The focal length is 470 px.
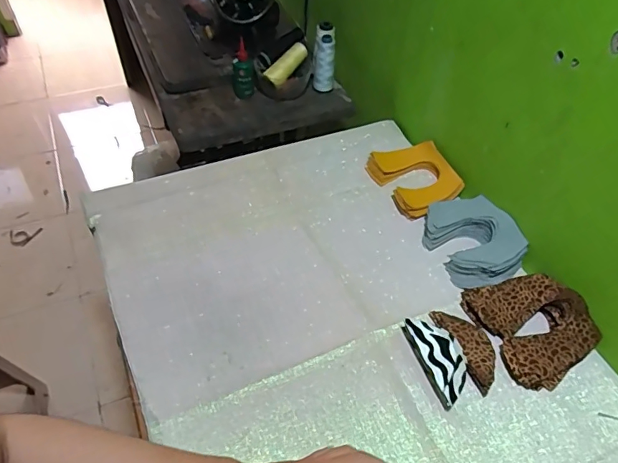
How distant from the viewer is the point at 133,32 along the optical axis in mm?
1210

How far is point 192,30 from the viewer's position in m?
1.128

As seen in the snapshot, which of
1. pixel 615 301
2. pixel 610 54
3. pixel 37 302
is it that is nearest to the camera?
pixel 610 54

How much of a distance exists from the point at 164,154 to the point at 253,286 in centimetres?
121.8

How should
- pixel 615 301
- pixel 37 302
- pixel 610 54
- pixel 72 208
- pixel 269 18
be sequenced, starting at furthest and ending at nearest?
pixel 72 208 > pixel 37 302 > pixel 269 18 > pixel 615 301 > pixel 610 54

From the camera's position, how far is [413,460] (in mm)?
536

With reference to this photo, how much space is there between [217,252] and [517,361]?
458 mm

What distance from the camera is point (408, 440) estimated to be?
0.551 m

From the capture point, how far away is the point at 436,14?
77.6cm

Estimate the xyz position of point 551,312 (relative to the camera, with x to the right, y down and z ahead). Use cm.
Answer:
(34.5, 11.6, 66.3)

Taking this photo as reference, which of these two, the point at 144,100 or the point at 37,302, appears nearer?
the point at 37,302

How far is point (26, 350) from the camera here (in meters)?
1.413

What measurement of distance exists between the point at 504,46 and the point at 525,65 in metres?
0.042

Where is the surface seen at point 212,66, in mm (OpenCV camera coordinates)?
(-215, -363, 1061)

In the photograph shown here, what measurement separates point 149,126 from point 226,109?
4.323 ft

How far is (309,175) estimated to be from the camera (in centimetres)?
86.3

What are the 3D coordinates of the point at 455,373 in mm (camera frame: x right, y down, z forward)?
(184, 179, 580)

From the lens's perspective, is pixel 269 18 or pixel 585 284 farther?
pixel 269 18

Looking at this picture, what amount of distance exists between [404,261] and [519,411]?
26.8 centimetres

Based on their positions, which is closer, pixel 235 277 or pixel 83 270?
pixel 235 277

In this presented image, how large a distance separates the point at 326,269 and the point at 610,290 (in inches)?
15.24

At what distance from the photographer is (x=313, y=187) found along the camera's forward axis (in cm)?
84.1

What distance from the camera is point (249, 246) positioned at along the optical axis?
747 millimetres
